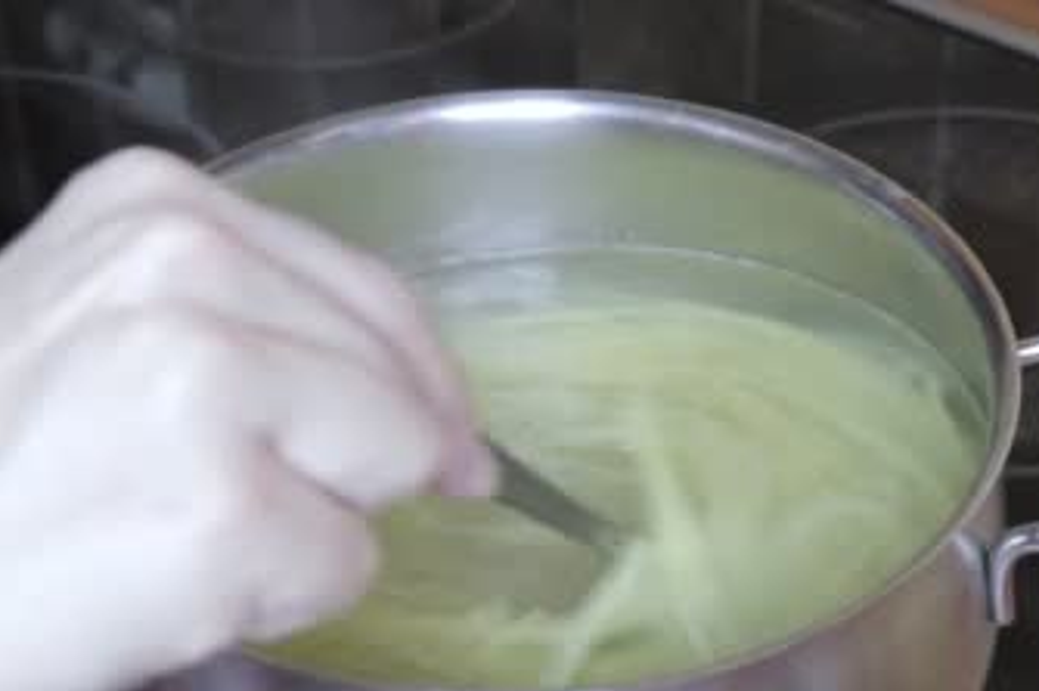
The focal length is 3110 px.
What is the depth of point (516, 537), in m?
0.76
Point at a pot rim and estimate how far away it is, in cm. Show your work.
Location: (758, 147)
Endpoints: (311, 122), (987, 500)
Span in the image = √((987 − 311)² + (500 − 122)²) = 775 px
Real span ≈ 19.2 cm
Distance = focal length × real span / span in the image = 3110 × 19.2 / 775 = 77.0 cm
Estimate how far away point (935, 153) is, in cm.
98.4
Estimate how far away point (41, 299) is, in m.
0.56
